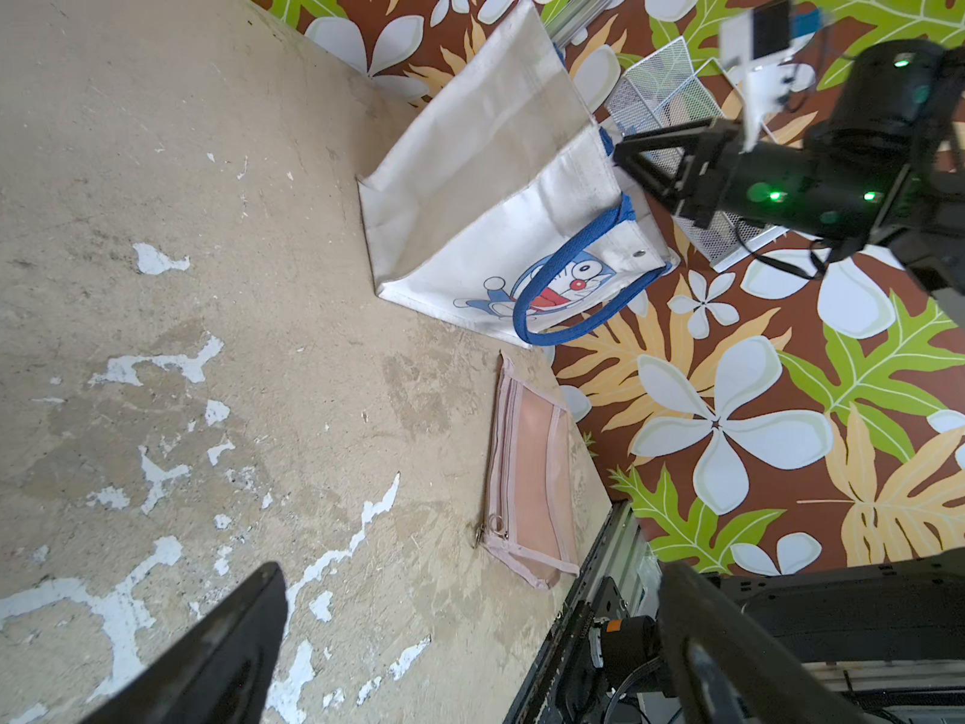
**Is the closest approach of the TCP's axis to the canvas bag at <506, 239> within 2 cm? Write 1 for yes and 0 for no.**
0

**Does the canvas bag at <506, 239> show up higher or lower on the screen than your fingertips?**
higher

